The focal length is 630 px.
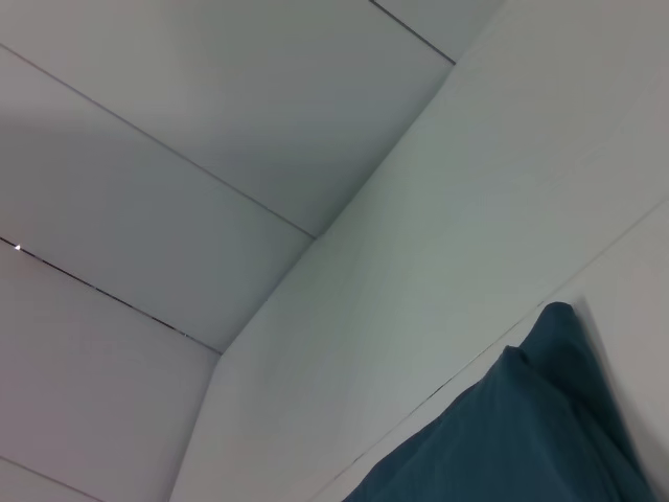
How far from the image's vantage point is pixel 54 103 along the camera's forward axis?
101.4cm

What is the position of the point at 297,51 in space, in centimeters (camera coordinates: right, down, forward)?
(-6.6, -30.4, 96.2)

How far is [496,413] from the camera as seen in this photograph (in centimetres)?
39.0

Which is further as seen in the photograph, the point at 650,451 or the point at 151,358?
the point at 151,358

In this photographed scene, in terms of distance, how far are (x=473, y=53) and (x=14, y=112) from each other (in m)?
0.72

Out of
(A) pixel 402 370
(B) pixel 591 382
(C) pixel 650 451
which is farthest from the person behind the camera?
(A) pixel 402 370

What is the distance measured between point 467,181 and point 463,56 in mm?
358

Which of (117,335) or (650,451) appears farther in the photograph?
(117,335)

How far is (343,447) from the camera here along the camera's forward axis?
59.5 cm

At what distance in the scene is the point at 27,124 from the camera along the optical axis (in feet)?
3.39

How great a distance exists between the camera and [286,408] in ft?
2.61

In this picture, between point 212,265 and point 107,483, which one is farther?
point 212,265

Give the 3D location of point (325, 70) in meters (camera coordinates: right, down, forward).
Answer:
(-0.024, -0.280, 0.976)

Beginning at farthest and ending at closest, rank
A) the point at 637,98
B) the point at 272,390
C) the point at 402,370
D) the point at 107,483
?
the point at 107,483 > the point at 272,390 > the point at 402,370 > the point at 637,98

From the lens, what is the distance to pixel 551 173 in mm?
534

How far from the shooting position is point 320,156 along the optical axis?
41.33 inches

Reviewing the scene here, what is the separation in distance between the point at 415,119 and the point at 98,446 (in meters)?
0.74

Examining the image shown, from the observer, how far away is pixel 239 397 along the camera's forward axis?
1.01m

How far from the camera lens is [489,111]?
737 millimetres

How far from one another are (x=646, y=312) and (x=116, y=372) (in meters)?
0.99

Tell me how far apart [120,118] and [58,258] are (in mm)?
315

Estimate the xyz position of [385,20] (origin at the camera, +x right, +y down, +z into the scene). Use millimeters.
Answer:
(64, -343, 939)

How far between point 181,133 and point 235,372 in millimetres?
422
